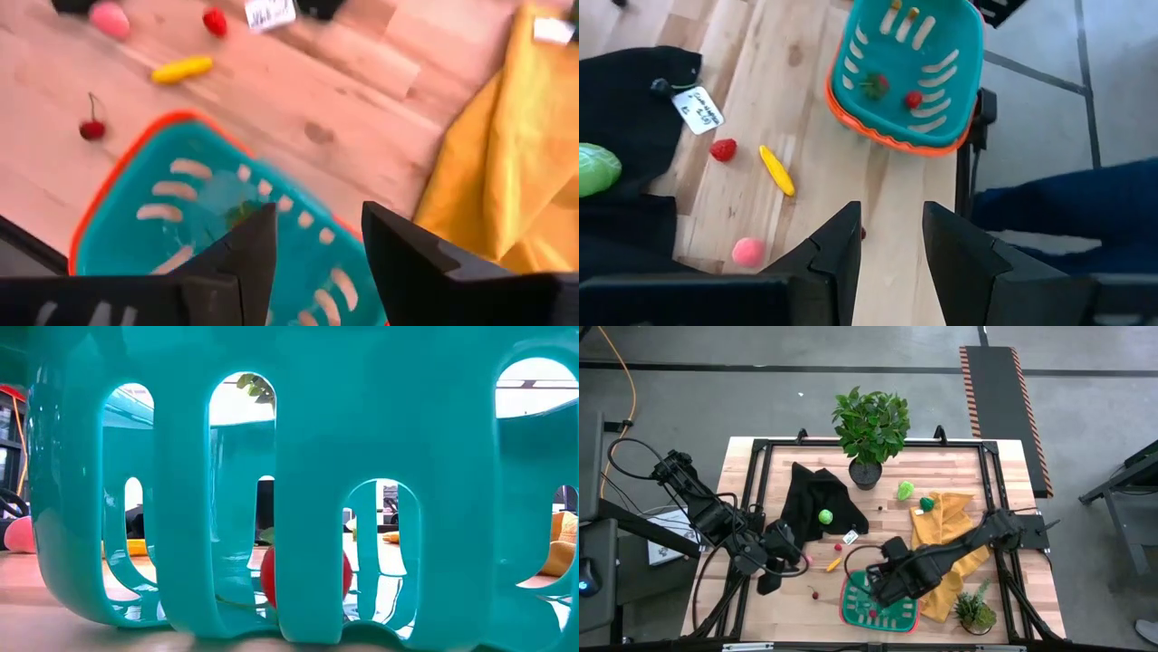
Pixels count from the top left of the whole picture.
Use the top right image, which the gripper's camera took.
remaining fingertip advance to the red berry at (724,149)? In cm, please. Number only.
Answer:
20.7
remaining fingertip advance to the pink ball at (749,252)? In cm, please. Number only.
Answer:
15.4
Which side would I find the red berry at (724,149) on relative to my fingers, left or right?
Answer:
left
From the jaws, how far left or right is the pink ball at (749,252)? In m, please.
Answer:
0.135 to the left
